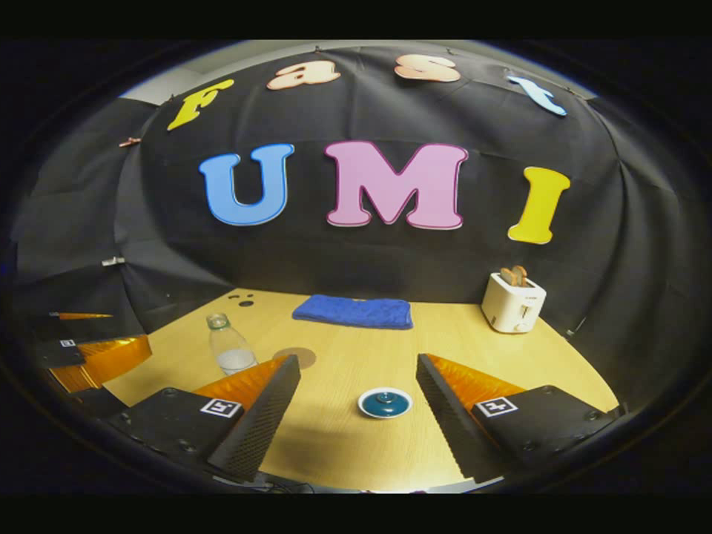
In the depth comparison of the worktop at (x=342, y=437) and the spot at (x=421, y=277), the closer one is the worktop at (x=342, y=437).
The direct distance between the spot at (x=458, y=405) and the worktop at (x=342, y=437) works out to 29.4 centimetres.
Checking the spot at (x=277, y=149) against the spot at (x=338, y=314), the one with less depth is the spot at (x=277, y=149).
Given the spot at (x=458, y=405) and the spot at (x=518, y=291), the farther one from the lens is the spot at (x=518, y=291).
The spot at (x=354, y=432) lies at a distance from the spot at (x=518, y=291) of about 55.6 centimetres.
The distance from the camera to the spot at (x=432, y=290) is 68.8 centimetres.
The spot at (x=354, y=432) lies at roughly 25.7 centimetres from the camera.
